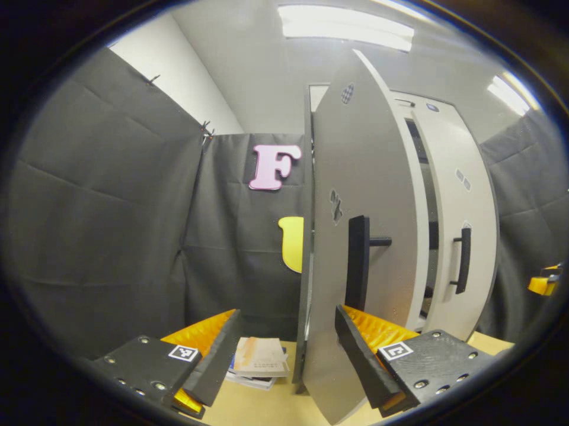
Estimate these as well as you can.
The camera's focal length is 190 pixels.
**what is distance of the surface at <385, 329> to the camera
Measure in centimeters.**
Around 8.2 cm.

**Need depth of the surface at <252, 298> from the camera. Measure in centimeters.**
Around 87.6 cm.

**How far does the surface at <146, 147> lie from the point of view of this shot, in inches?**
Around 27.7 in.

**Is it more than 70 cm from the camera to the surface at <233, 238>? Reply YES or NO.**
YES.

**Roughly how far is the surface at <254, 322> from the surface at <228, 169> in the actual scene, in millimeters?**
Around 1009 mm.

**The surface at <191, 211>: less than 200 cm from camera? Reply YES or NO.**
YES.

